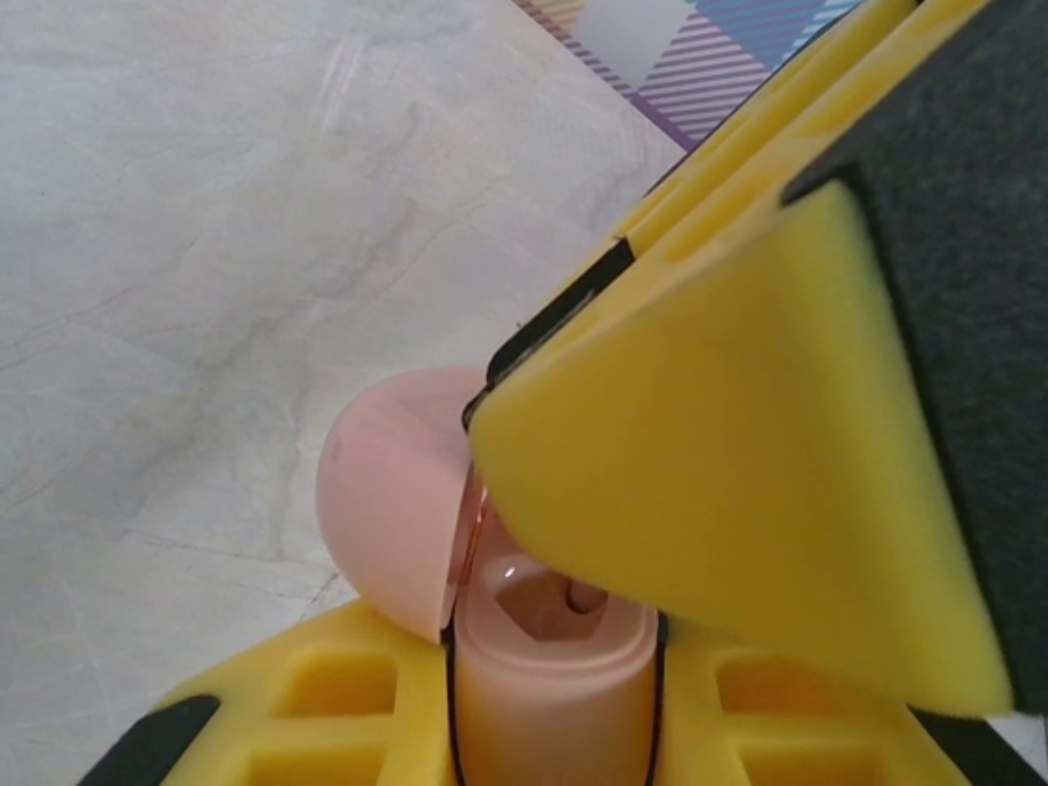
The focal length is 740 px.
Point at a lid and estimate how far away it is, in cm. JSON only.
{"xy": [399, 491], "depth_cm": 6.7}
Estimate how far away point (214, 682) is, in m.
0.06
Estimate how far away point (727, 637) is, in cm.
6.9
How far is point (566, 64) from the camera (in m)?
0.60
